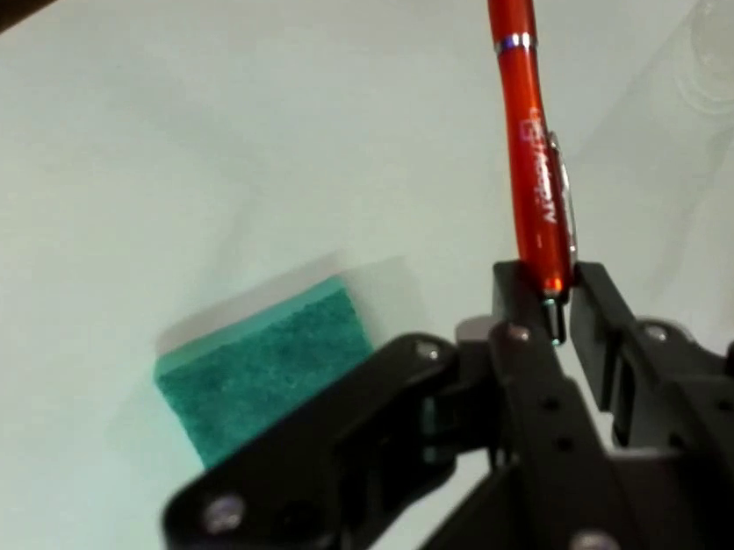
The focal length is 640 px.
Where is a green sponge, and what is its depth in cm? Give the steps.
Location: (243, 373)
Edge pixels: (178, 416), (354, 311)
Span in the image = sqrt((354 - 178)**2 + (416 - 311)**2) = 205 px
Real span ~ 8.2 cm
Depth = focal length * real span / span in the image = 640 * 8.2 / 205 = 25.6 cm
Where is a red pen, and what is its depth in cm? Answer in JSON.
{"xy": [540, 180], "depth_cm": 16.2}
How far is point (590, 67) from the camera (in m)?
0.304
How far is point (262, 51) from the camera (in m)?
0.257
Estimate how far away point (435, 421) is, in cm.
11.9
